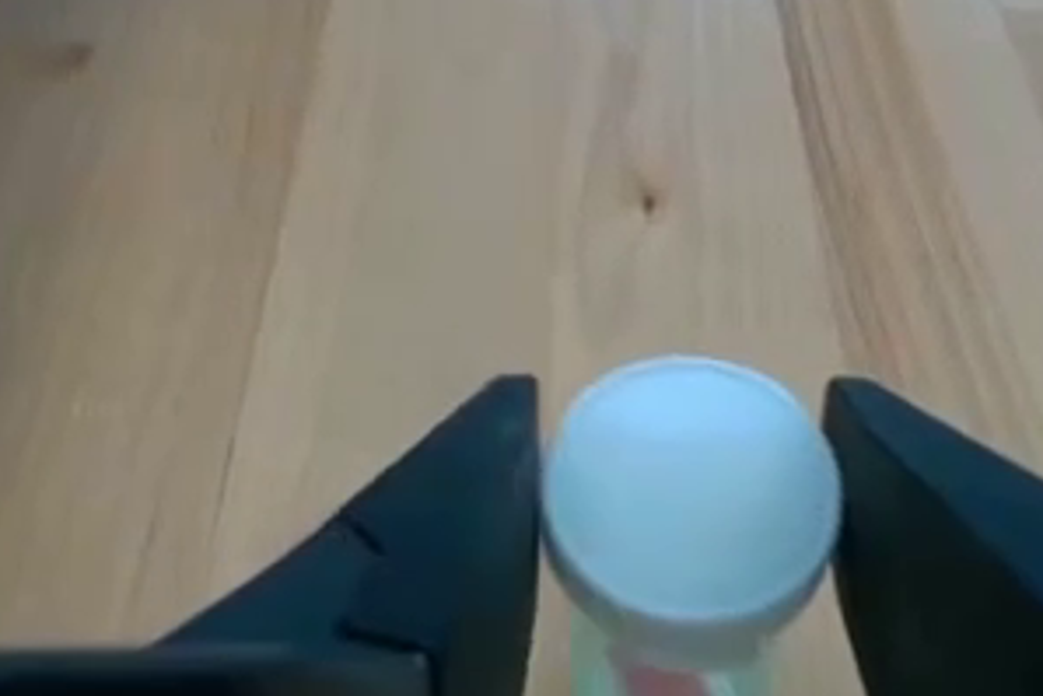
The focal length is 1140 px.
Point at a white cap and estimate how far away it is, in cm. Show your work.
Location: (691, 491)
Edge pixels: (622, 636), (755, 371)
Span in pixels = sqrt((755 - 622)**2 + (636 - 371)**2) = 297 px
True span ~ 2.7 cm
Depth = focal length * true span / span in pixels = 1140 * 2.7 / 297 = 10.4 cm
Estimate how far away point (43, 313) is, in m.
0.189
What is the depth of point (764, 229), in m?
0.201
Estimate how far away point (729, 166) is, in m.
0.211
